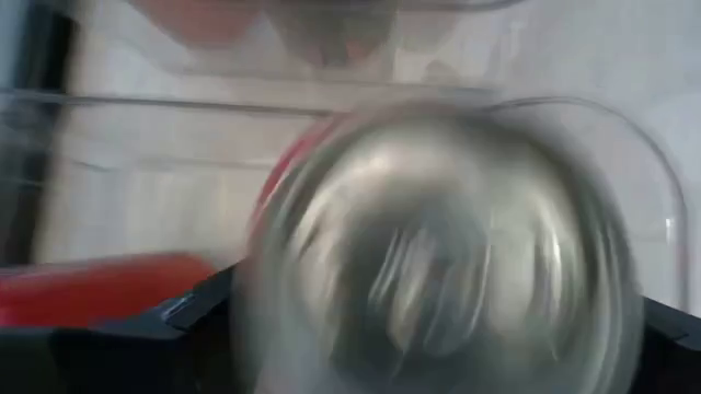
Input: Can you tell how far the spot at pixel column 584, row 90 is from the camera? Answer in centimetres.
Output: 18.3 cm.
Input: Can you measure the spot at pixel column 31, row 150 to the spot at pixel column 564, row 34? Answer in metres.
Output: 0.306 m.
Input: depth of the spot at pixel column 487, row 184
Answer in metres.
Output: 0.068 m.
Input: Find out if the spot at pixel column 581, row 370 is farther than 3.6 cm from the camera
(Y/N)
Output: Y.
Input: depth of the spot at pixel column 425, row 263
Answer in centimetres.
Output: 6.7 cm.
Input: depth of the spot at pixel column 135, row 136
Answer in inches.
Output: 8.0 in.
